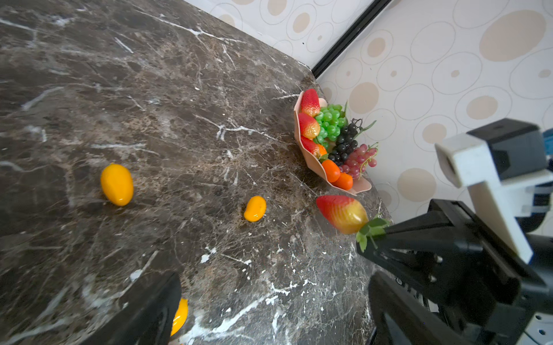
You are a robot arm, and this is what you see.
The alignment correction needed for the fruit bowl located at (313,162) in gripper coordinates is 7.6cm to the right and 6.0cm down.
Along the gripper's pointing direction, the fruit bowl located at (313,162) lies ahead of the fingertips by 26.7cm.
